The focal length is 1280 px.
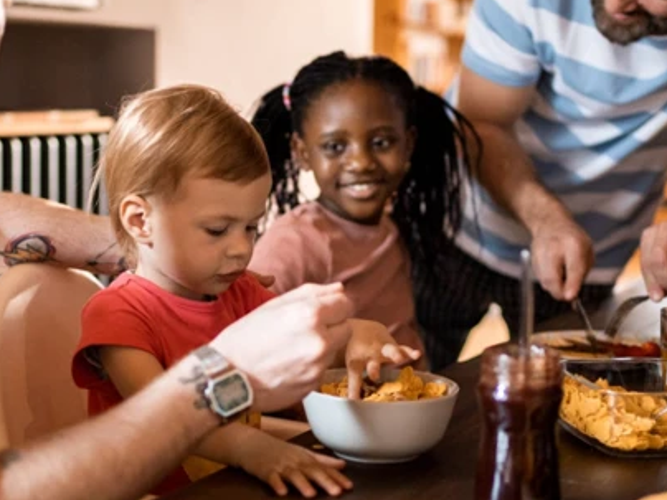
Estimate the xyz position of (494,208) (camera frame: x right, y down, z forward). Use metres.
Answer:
(0.32, -0.08, 2.57)

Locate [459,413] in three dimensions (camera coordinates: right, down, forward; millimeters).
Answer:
(148, 192, 1500)

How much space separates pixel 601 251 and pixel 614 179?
5.9 inches

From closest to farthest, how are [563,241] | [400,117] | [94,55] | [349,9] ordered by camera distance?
[563,241], [400,117], [94,55], [349,9]

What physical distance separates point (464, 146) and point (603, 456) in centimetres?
119

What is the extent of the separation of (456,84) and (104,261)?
1.07 metres

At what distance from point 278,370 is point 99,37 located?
3.00 m

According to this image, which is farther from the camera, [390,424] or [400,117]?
[400,117]

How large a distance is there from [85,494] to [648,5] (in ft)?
4.93

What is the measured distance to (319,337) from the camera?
1.16 metres

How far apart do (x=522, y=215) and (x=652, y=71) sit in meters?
0.40

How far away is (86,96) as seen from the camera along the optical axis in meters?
3.96

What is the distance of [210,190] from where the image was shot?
160 cm

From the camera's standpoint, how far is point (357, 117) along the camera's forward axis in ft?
7.20

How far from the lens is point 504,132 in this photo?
95.4 inches

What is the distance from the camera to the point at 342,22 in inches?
213

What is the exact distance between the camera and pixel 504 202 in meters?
2.31

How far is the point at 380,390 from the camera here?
52.0 inches

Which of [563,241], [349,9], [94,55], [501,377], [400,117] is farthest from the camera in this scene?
[349,9]

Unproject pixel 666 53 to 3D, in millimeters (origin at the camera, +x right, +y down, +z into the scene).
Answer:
(598, -353, 2334)

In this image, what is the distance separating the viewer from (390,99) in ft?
7.36

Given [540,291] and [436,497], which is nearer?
[436,497]
